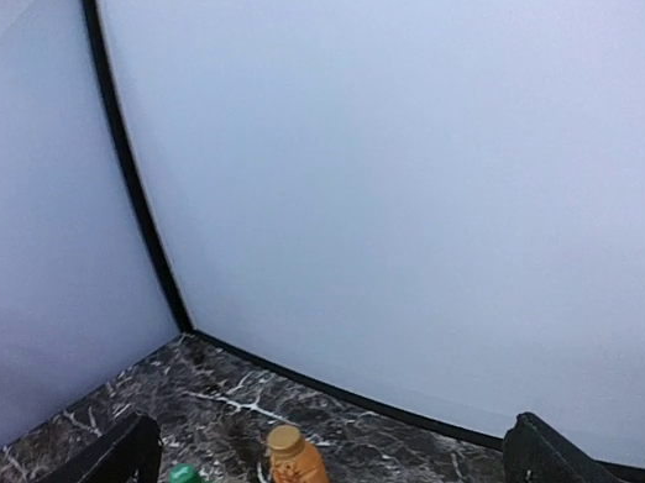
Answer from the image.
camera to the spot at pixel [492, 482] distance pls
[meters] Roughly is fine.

Approximately 0.44 meters.

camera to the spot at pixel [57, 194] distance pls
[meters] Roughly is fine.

Approximately 0.76 meters.

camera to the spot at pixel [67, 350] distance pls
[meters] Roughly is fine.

Approximately 0.79 meters.

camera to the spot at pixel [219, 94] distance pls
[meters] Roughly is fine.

Approximately 0.60 meters.

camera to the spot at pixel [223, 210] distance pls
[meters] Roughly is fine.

Approximately 0.71 meters.

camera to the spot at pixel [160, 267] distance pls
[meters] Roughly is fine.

Approximately 0.95 meters.

